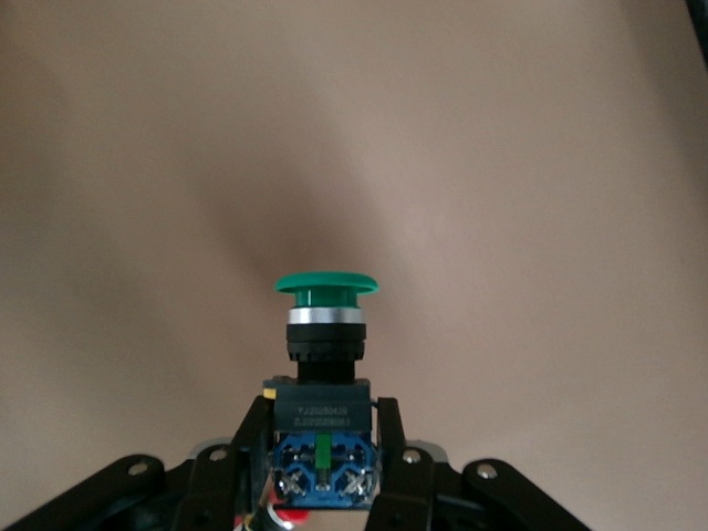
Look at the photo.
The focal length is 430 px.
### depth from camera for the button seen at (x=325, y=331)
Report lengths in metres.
0.148 m

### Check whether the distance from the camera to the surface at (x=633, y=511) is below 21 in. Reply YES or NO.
YES

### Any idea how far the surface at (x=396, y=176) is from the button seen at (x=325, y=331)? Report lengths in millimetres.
213 mm

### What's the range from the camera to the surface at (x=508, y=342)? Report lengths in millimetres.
357 mm

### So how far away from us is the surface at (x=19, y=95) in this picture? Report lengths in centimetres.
32.5 cm

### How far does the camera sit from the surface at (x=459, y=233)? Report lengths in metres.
0.342 m

